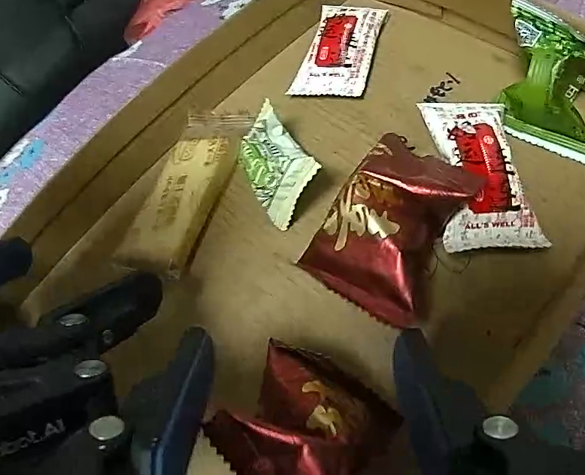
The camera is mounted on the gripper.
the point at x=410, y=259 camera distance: 144 mm.
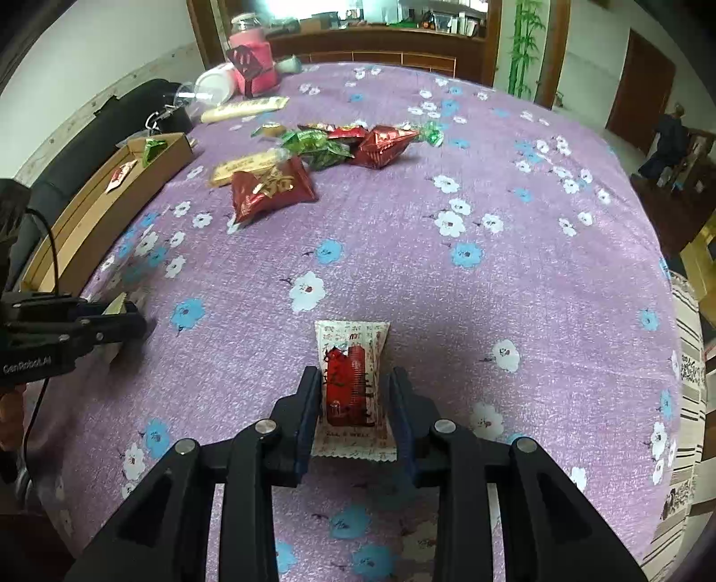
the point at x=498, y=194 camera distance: 200 mm.
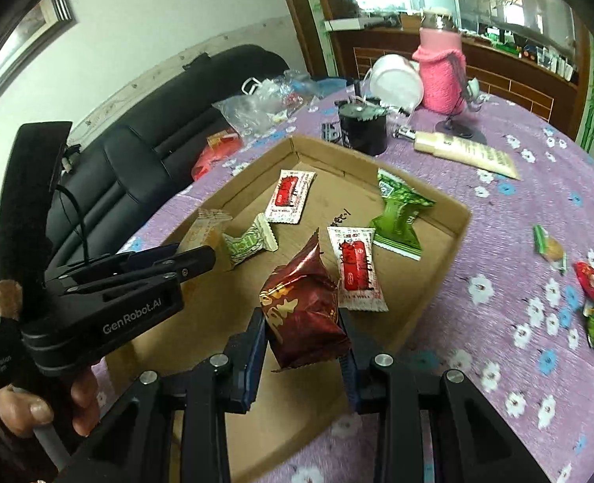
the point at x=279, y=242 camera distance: 214 mm.
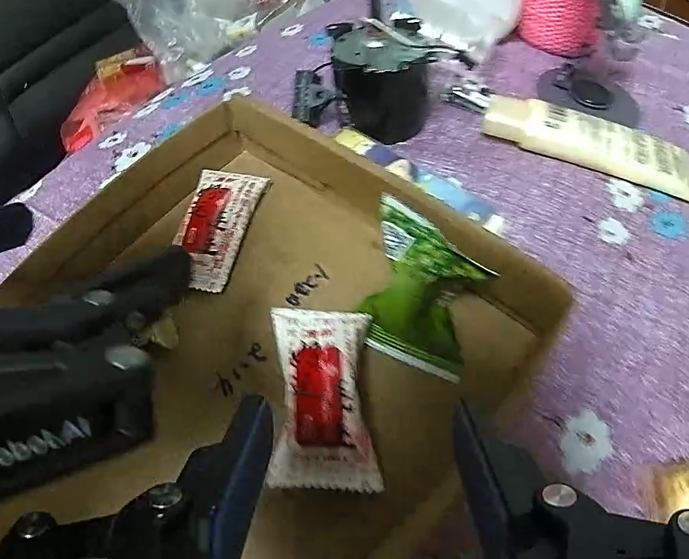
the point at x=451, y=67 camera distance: 304 mm.
